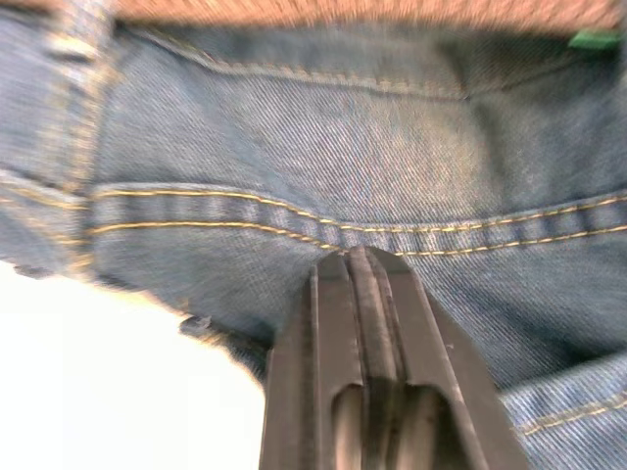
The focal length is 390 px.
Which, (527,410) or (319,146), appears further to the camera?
(319,146)

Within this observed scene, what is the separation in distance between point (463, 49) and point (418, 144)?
38mm

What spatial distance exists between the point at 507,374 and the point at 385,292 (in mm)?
53

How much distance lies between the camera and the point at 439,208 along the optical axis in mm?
110

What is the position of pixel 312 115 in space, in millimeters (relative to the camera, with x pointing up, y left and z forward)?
(35, 0, 116)

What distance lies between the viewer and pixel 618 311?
0.298 ft

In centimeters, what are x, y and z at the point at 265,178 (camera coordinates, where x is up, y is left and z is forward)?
(1.4, 1.3, 10.2)

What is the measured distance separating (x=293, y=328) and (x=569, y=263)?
0.256 feet

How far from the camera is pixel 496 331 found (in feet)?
0.323

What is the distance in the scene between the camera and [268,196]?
99 mm

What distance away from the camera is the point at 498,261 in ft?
0.335

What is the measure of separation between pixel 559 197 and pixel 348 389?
0.283 feet

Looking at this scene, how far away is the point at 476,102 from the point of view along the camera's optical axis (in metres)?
0.125

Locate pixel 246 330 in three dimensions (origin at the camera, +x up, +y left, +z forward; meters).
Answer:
(-0.024, 0.016, 0.093)

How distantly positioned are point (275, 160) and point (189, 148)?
0.077 feet

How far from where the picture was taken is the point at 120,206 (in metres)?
0.089

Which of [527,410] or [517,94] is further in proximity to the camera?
[517,94]

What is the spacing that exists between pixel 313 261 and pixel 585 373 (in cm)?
6.5

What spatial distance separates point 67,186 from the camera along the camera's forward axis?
0.088 m

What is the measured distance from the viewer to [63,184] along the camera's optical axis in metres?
0.088
